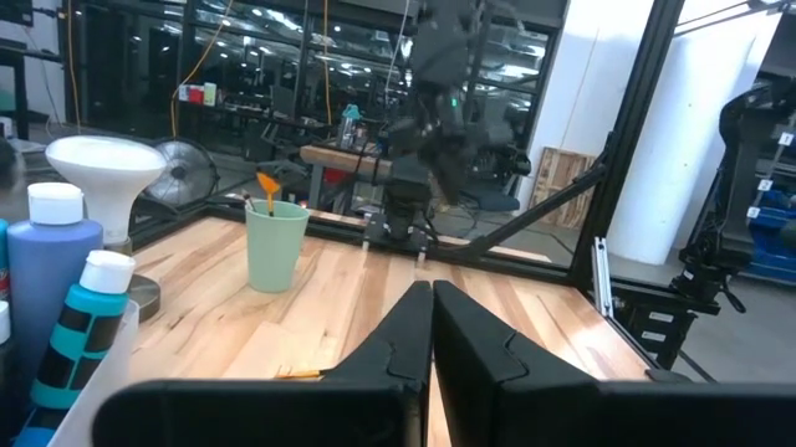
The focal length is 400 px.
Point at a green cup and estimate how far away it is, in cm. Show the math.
Position in the image: (275, 234)
Opposite edges: (277, 201), (277, 292)
Size in the image = 292 - 201 = 91 px
Physical size ~ 12.3 cm
Distance = focal length * physical size / size in the image = 400 * 12.3 / 91 = 54.1 cm
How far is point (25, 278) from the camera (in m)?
0.251
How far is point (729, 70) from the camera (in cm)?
336.0
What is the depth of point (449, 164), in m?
0.521
